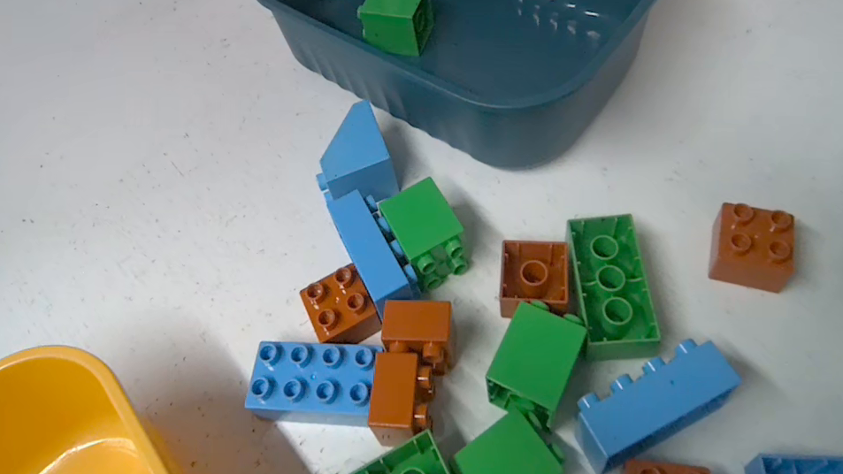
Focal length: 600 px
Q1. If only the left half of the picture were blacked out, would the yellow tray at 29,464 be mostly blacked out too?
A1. Yes.

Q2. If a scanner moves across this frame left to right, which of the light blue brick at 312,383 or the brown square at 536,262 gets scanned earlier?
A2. The light blue brick.

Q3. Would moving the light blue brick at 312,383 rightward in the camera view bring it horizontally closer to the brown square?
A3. Yes.

